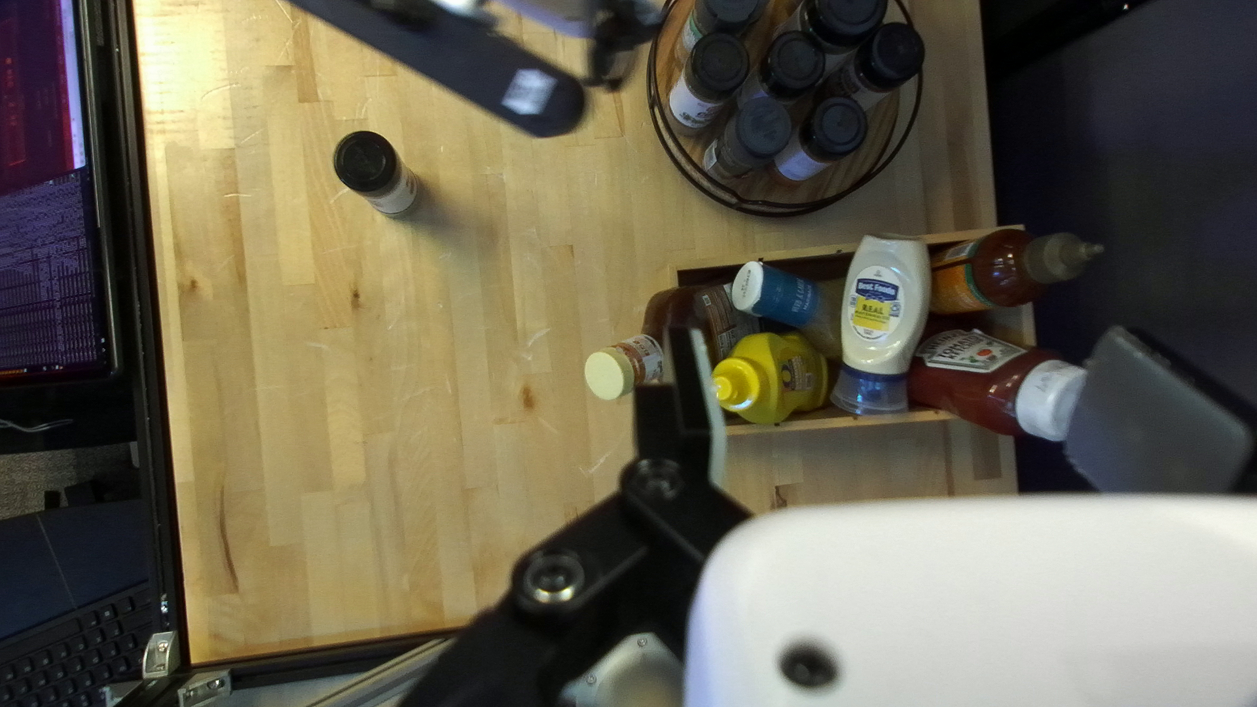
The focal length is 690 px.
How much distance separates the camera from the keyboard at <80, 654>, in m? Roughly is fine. 0.75 metres
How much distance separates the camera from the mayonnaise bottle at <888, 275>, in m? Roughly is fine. 0.51 metres
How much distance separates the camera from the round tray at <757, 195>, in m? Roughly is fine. 0.61 metres
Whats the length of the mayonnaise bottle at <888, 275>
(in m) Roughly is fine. 0.14 metres
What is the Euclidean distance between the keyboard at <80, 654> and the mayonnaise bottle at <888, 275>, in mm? 906 millimetres
